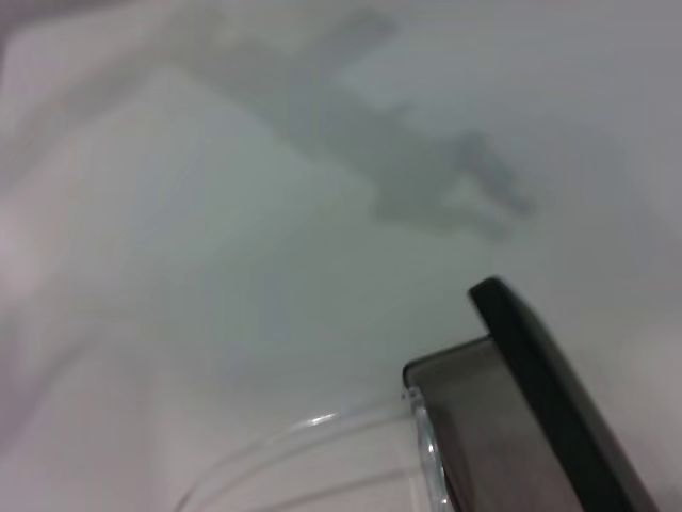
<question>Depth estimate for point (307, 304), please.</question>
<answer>36.4 cm.</answer>
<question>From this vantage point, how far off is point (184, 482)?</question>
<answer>Roughly 31.9 cm from the viewpoint.</answer>
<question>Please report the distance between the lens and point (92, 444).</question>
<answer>It's roughly 33.5 cm from the lens.</answer>
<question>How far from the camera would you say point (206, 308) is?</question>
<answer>Looks like 37.1 cm.</answer>
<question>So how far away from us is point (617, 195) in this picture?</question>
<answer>Point (617, 195) sits about 37.7 cm away.</answer>
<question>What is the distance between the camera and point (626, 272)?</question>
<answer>35.1 cm, roughly.</answer>
